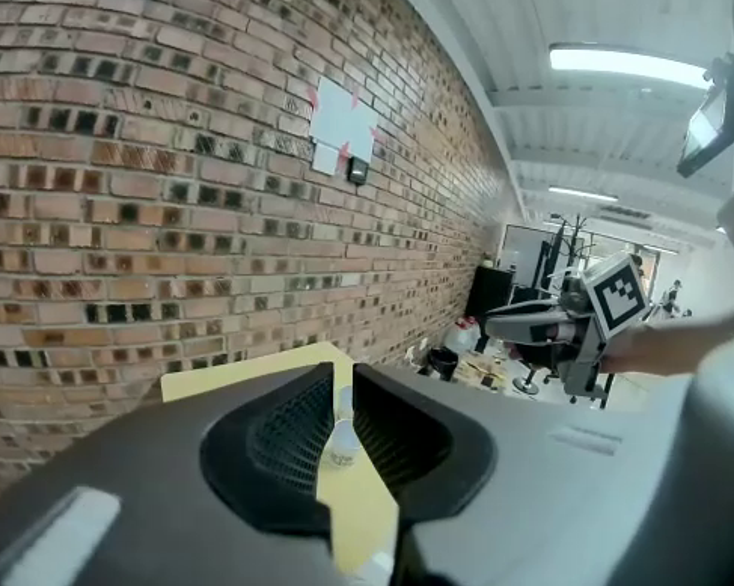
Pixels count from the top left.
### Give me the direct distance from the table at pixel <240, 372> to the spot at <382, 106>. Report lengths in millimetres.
1102 mm.

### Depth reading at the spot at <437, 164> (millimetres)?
1199 mm.

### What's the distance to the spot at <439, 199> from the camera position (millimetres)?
1328 mm.

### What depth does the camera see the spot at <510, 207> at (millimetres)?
3497 mm.

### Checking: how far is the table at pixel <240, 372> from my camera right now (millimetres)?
618 mm.

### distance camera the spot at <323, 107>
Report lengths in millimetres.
564 mm.

